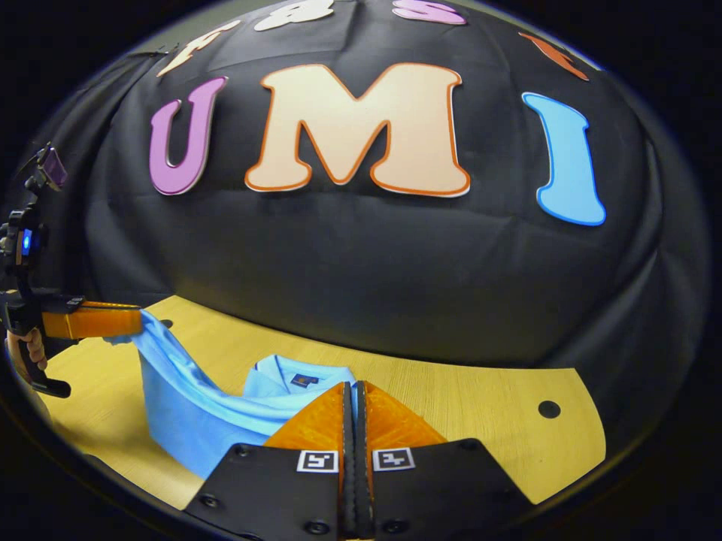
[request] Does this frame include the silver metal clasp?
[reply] no
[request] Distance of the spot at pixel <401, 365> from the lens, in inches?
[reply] ~16.5 inches
